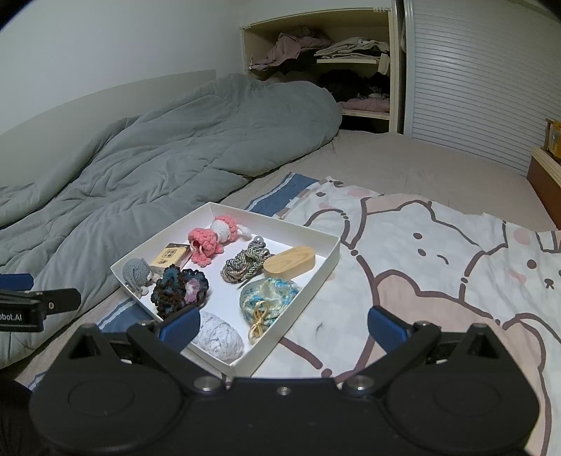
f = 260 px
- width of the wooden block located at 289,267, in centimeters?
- 4.7 centimeters wide.
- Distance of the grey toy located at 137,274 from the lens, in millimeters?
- I'd say 390 millimeters.
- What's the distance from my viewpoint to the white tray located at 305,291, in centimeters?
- That's 34.5 centimeters.
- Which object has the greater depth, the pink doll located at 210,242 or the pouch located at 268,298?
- It's the pink doll.
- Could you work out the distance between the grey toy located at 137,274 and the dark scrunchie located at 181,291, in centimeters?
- Somewhere around 11.2 centimeters.
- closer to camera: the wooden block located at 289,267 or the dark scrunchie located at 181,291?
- The dark scrunchie is closest.
